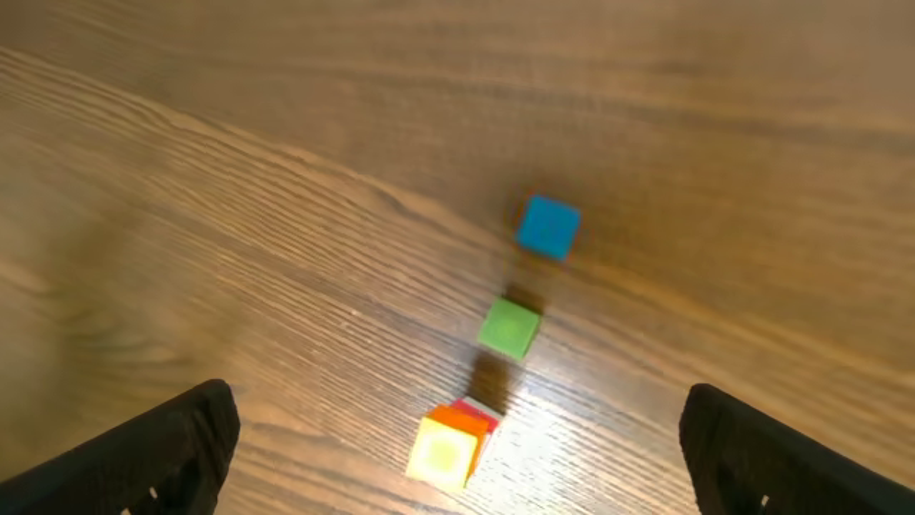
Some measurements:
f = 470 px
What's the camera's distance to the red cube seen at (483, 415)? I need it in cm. 24.2 centimeters
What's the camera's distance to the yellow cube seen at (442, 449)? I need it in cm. 20.6 centimeters
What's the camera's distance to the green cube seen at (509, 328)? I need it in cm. 25.1 centimeters
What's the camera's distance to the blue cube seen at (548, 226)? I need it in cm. 25.5 centimeters
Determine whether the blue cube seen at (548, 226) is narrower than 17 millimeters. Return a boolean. false
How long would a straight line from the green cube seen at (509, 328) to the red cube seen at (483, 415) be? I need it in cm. 4.7 centimeters
